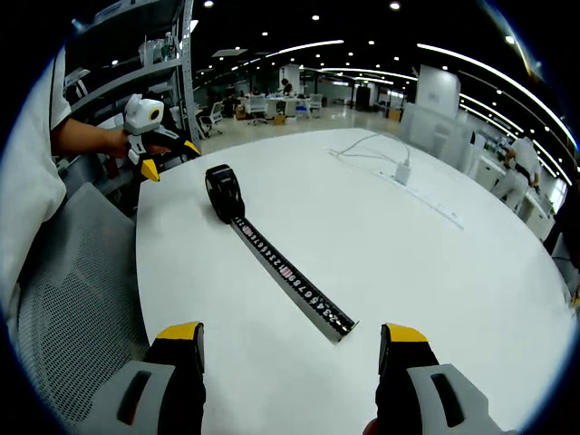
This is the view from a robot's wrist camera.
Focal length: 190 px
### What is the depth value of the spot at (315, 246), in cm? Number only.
26.7

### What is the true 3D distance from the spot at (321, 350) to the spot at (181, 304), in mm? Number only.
169

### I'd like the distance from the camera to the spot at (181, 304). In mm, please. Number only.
193

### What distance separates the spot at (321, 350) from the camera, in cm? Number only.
16.4

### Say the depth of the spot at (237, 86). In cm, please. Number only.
422.4

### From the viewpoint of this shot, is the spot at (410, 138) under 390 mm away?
No

